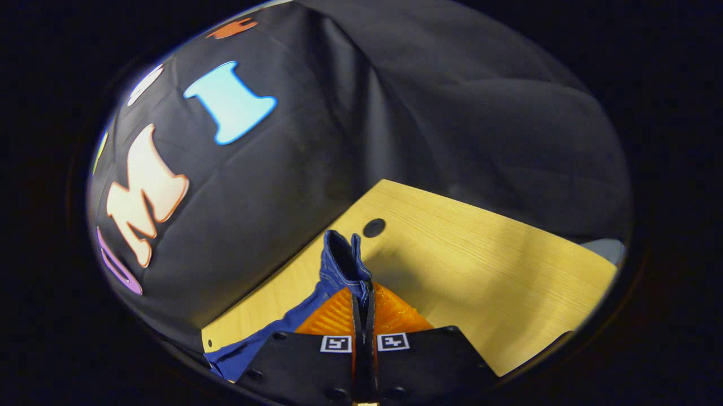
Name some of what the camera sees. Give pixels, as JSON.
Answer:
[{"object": "waistband", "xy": [342, 262]}]

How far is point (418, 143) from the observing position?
1.825 ft

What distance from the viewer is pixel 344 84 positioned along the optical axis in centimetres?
42.0

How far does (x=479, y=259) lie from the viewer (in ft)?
0.704

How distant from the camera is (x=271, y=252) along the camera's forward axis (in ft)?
1.442

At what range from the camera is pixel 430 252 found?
0.274 m

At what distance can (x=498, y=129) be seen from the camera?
0.351 m

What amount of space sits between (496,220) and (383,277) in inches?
8.85

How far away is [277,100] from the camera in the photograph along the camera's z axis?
0.337 m

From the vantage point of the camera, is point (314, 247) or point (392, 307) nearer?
point (392, 307)

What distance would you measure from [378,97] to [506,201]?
1.894ft

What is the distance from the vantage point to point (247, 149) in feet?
1.114

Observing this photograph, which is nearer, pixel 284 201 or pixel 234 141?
pixel 234 141

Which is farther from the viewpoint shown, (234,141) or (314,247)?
(314,247)

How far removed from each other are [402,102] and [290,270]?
67.3cm

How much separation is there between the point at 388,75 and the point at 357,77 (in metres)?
0.109

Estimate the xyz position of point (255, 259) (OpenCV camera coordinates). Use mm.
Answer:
(-295, 163, 418)

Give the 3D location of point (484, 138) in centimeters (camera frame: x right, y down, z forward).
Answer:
(35.6, -22.8, 40.4)
